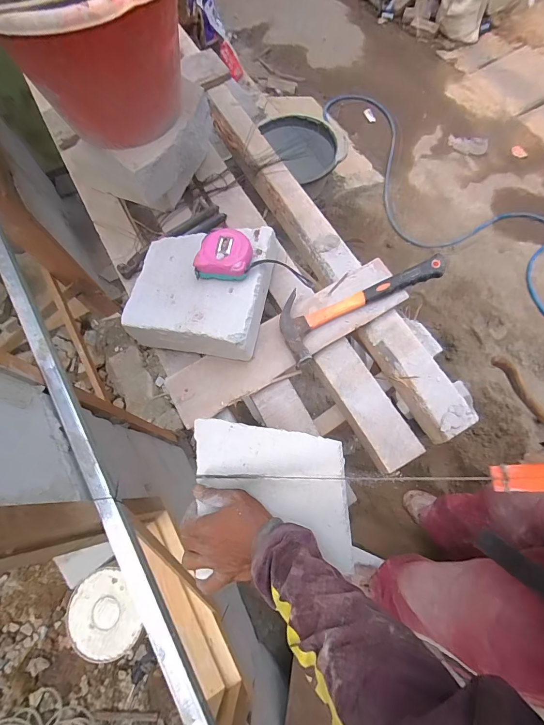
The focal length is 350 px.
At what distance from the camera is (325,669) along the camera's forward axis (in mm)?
274

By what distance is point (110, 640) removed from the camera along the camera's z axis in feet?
3.897

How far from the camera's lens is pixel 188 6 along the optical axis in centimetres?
190.9

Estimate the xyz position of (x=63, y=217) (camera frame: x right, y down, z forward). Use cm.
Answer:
(-122.6, -85.4, 208.0)

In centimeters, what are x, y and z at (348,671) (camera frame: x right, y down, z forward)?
(5.5, 22.0, 25.3)

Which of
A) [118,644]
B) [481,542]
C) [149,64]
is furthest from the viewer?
[118,644]

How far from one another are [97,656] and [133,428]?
76.4 cm

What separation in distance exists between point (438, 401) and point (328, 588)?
0.332 metres

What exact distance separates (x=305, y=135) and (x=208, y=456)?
220.7 cm

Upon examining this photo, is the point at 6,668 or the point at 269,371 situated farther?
the point at 6,668

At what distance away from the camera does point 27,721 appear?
1446 millimetres

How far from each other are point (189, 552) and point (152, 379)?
1.576 metres

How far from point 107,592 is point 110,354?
1178 millimetres

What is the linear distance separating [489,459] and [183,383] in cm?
107.3

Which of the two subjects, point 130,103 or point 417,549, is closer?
point 130,103

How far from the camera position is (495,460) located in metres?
1.177

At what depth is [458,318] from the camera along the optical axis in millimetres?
2098

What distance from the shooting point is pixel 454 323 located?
77.23 inches

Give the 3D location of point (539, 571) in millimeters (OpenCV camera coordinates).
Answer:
(317, 248, 420)

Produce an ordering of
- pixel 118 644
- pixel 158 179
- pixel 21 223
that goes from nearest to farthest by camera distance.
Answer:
pixel 158 179
pixel 118 644
pixel 21 223

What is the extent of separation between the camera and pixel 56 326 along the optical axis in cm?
200.4

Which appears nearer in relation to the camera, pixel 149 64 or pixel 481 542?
pixel 149 64

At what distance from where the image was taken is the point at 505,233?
7.737 feet
